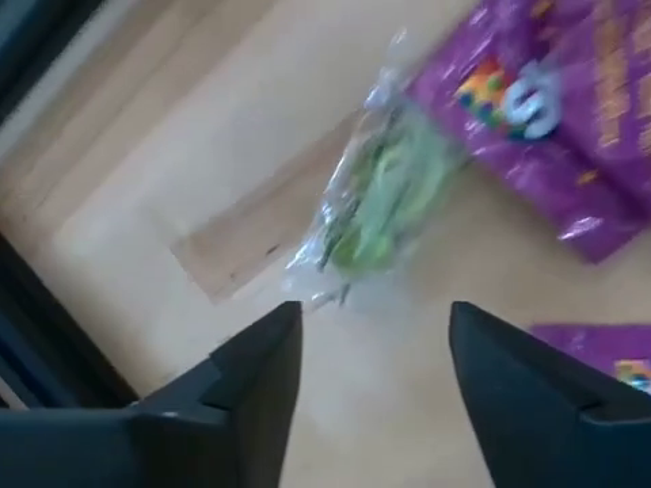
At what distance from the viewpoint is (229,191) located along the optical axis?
0.137 meters

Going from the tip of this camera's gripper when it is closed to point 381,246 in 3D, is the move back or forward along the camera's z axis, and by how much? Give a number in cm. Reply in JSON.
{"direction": "forward", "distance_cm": 2.1}

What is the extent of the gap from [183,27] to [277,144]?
43 millimetres

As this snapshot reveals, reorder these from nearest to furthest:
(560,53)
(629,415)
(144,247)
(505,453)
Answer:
(629,415)
(505,453)
(560,53)
(144,247)

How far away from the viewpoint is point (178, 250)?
0.146 m

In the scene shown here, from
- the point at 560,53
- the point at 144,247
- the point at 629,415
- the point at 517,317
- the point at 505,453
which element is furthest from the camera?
the point at 144,247

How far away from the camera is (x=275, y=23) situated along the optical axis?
123 millimetres

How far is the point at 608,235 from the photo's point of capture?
0.111m

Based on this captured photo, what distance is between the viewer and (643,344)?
120mm

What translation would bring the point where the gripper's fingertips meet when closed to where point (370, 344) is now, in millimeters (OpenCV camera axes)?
(0, 12, 30)

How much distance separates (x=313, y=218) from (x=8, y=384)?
0.118 meters

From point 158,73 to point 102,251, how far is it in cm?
6.3

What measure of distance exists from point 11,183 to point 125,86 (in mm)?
57

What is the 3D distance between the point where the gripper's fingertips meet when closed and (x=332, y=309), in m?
0.032

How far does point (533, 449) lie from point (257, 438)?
44 millimetres

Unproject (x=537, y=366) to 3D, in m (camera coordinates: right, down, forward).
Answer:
(0.035, 0.020, 0.070)

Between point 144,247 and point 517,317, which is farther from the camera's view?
point 144,247

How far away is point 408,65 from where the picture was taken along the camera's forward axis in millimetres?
116

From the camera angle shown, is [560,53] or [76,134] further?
[76,134]

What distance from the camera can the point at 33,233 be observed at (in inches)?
6.21

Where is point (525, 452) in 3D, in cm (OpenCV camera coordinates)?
(3.3, 3.4, 7.0)

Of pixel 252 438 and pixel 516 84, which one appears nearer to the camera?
pixel 252 438

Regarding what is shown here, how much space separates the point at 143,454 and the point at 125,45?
13.3 cm

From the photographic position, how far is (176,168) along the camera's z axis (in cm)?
14.0

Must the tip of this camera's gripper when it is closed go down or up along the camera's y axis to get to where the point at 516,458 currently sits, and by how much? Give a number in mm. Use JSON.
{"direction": "down", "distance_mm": 17}

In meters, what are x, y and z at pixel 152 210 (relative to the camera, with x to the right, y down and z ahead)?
(-0.056, -0.011, 0.145)

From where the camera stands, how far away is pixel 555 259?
0.120 meters
